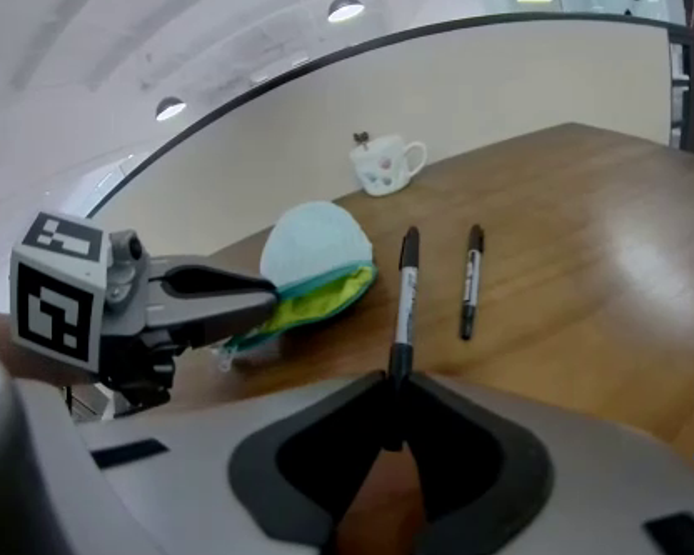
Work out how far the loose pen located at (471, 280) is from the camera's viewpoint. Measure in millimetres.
About 196 millimetres
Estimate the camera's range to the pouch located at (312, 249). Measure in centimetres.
About 29.4 centimetres
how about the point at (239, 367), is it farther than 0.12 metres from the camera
Yes
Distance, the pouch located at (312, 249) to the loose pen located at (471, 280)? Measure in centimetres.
About 17.8 centimetres
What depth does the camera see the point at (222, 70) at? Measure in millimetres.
About 3292 millimetres
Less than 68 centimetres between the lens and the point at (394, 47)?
Yes
